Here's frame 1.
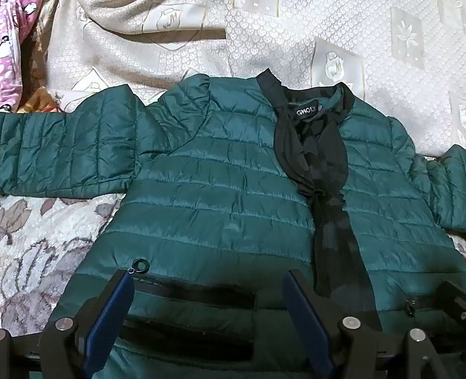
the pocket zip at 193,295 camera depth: 18.1 centimeters
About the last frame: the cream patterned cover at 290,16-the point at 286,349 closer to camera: the point at 286,349
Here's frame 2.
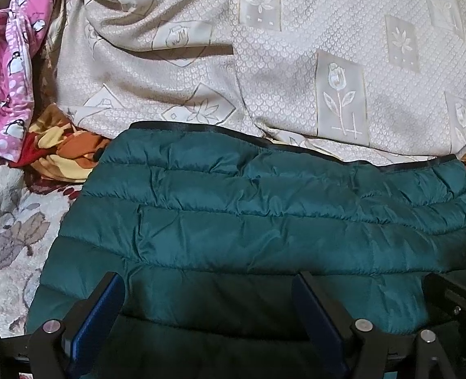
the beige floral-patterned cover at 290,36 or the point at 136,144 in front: the point at 136,144
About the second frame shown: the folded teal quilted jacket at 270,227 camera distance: 15.4 centimeters
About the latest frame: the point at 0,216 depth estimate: 29.6 centimeters
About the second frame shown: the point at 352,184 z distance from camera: 21.2 centimeters
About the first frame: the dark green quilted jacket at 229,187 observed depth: 30.3 centimeters
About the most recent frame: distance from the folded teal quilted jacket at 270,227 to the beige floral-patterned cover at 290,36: 41.0 centimeters
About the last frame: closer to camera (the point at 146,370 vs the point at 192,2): the point at 146,370
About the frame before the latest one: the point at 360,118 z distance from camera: 39.0 centimeters
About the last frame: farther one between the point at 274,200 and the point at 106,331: the point at 274,200
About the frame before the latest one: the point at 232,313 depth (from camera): 17.0 centimeters
